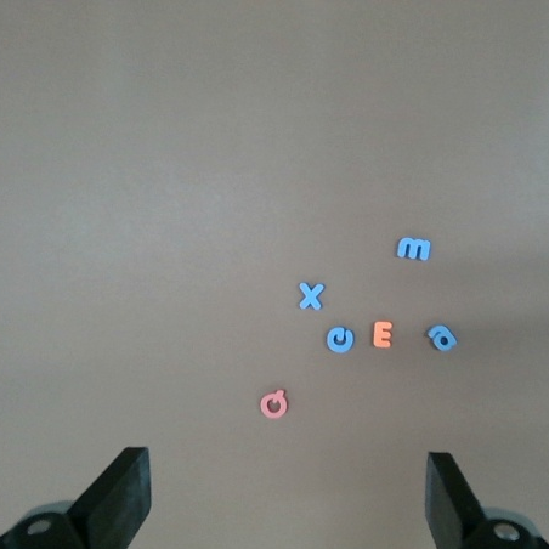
The orange letter would fall on which page of a book spread, right or left, if the image is printed as-is?
Options: right | left
right
Suppose a robot must pull the orange letter, not push it, so it lines up with the image centre. Which side of the orange letter should the gripper hold, right or left?
Options: left | right
left
